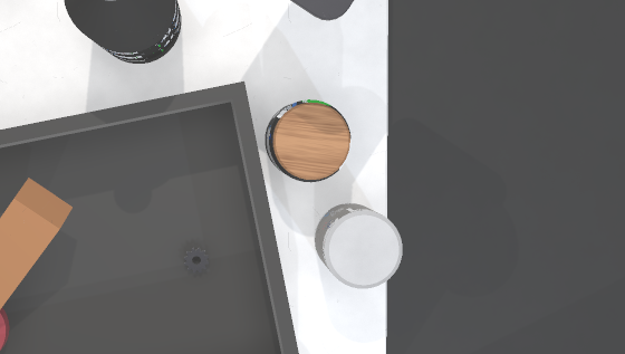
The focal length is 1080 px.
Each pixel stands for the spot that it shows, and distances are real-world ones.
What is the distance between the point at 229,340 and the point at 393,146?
0.94 m

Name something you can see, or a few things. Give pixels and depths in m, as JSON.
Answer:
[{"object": "jar", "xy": [308, 141], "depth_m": 1.006}, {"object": "can", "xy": [358, 245], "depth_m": 1.013}]

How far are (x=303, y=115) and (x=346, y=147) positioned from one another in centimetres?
5.1

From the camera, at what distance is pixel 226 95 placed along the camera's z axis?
38.79 inches

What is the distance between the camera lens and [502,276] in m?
2.02

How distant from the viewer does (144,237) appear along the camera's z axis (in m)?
1.10

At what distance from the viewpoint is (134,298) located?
1.10 meters

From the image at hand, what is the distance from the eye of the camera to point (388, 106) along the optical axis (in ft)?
6.53

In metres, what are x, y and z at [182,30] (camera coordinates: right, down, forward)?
(-0.133, -0.150, 1.098)

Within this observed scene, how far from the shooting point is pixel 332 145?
1009 mm

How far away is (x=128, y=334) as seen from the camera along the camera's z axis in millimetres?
1103

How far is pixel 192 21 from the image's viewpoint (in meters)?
1.10

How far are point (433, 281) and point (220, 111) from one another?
3.277ft

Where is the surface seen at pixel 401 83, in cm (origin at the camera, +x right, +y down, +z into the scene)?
(16.3, -17.2, 199.0)
